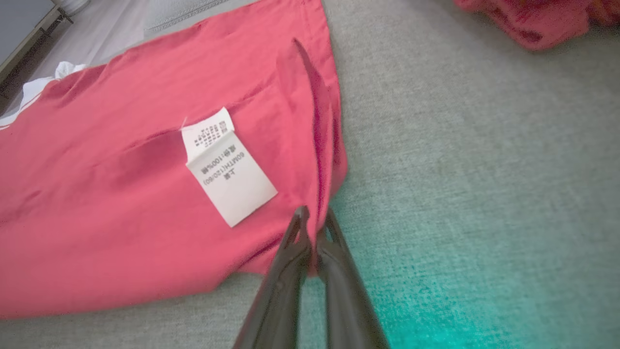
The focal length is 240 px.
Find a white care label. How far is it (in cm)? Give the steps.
Location: (235, 183)
Opposite edges: (207, 146), (254, 210)
Span in pixels = √((254 − 207)² + (210 − 146)²) = 79 px
Physical span ≈ 3.4 cm
Depth = focal length × physical span ÷ span in pixels = 240 × 3.4 ÷ 79 = 10.3 cm
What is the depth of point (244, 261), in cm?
9.7
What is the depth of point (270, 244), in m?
0.10
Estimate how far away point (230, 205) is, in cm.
10.1
